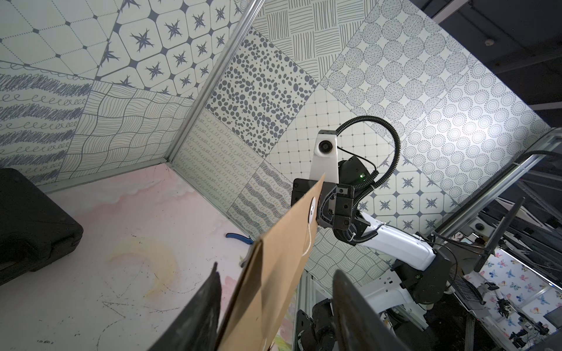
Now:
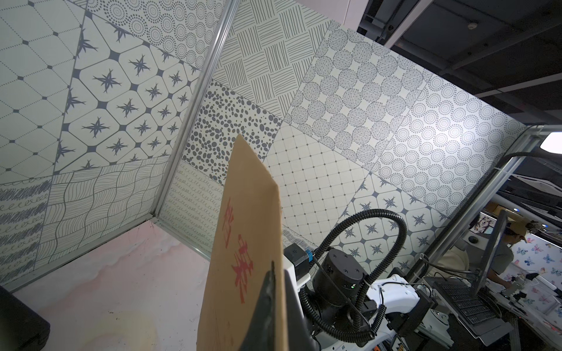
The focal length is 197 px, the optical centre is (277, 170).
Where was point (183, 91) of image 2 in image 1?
[222, 32]
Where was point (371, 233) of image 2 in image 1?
[383, 209]
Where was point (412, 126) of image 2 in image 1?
[446, 110]
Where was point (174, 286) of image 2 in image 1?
[191, 227]
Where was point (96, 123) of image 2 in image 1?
[143, 35]
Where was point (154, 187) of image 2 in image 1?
[174, 131]
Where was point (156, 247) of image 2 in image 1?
[172, 189]
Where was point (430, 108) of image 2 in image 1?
[467, 95]
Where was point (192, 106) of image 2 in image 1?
[226, 52]
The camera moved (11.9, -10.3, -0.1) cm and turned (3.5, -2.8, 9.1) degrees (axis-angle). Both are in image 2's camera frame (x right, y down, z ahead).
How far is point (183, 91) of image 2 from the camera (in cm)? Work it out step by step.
Match in image 1: (222, 32)
Lens distortion: small, but non-square pixels can throw off triangulation
Estimated depth ≈ 70.2 cm
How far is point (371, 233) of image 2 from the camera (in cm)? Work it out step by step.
Match in image 1: (383, 209)
Lens distortion: small
With the camera's turn undone = (383, 209) rotated by (-3.5, 2.8, -9.1) degrees = (403, 204)
Shift in x = 403 − 371 = 32 px
Pixels from centre = 403 − 277 = 126 px
Depth = (focal length × move right − pixels from centre × move ahead) ÷ shift = (197 × 11.9 − 126 × (-0.1)) ÷ 32 = (2344.3 − (-12.6)) ÷ 32 = 2356.9 ÷ 32 = 73.7 cm
